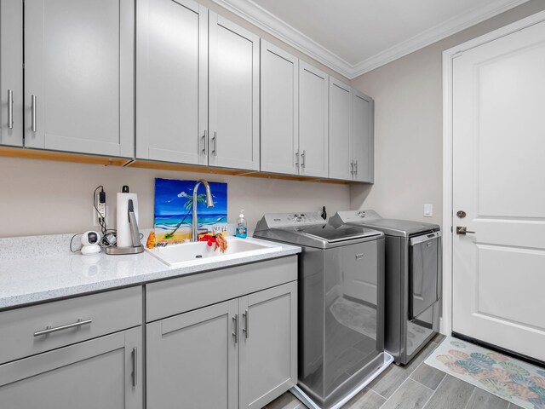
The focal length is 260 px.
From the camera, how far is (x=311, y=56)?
2629 millimetres

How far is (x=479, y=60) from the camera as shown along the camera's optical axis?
83.1 inches

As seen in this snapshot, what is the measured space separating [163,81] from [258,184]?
1088 mm

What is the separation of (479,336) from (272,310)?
6.21ft

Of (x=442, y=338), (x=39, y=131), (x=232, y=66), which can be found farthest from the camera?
(x=442, y=338)

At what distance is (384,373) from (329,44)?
288 cm

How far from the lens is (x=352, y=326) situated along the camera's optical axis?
165 centimetres

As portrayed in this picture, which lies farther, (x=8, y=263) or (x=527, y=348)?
(x=527, y=348)

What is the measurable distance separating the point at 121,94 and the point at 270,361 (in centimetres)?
161

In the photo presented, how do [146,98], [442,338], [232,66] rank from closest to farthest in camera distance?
1. [146,98]
2. [232,66]
3. [442,338]

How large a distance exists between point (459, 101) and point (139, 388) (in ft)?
9.63

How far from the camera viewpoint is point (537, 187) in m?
1.86

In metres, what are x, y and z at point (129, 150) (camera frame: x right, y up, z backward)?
(-0.72, 0.27, -1.30)

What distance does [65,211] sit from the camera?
1398 millimetres

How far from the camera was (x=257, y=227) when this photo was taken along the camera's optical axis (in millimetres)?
2059

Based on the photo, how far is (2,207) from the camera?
125 centimetres

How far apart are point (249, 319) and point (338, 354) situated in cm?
63

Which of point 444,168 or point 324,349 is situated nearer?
point 324,349

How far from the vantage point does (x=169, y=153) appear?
1.41 metres

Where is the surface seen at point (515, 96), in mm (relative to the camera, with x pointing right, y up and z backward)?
(1836, 814, -1952)

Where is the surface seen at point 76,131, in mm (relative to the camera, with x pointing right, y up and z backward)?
(-882, 327, -1162)

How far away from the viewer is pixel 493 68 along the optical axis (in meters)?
2.05

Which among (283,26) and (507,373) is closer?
(507,373)
